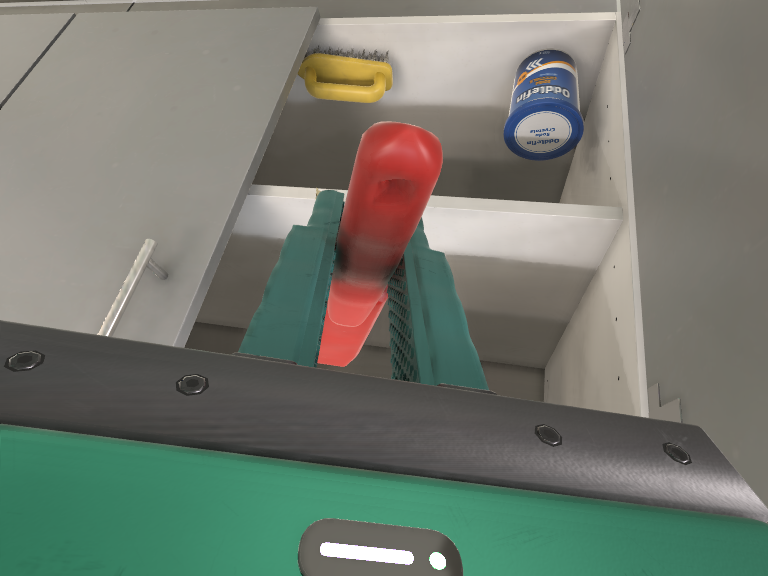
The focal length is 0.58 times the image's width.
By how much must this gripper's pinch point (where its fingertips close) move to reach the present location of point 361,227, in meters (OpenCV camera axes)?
(0.002, 0.013, -0.081)

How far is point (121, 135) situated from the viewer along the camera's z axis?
0.62 m

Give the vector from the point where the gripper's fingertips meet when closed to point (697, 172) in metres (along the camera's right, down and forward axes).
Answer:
(0.243, -0.057, 0.136)

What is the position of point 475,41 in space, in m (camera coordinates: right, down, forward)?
(0.139, -0.374, 0.693)

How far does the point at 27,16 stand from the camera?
2.690 feet

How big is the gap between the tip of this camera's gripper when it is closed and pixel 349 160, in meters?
0.81

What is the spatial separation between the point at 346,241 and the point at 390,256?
0.048 feet

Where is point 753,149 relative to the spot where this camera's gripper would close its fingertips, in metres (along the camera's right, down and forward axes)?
(0.234, -0.055, 0.074)

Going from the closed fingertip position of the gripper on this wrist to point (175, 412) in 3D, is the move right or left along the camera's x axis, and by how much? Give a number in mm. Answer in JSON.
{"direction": "left", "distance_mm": 22}

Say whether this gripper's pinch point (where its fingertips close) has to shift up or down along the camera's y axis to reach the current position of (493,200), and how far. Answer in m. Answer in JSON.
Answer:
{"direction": "up", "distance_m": 0.071}

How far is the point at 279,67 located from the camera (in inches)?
25.47

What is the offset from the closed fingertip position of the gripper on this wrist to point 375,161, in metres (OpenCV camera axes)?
(0.006, 0.001, -0.104)

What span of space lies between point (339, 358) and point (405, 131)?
0.25m

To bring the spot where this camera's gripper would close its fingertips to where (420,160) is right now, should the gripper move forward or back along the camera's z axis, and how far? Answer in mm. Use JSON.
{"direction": "back", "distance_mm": 104}

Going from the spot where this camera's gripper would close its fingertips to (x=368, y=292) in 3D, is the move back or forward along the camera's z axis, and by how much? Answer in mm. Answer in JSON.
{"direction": "back", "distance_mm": 27}

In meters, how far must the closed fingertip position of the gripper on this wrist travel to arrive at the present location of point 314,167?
0.86

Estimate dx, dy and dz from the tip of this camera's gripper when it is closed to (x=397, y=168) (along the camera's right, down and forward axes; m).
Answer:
(0.011, 0.003, -0.103)

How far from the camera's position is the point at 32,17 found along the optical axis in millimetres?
816

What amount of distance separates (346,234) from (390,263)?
0.02 m

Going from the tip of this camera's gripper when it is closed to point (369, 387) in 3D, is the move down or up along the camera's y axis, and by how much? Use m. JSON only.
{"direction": "down", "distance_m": 0.046}
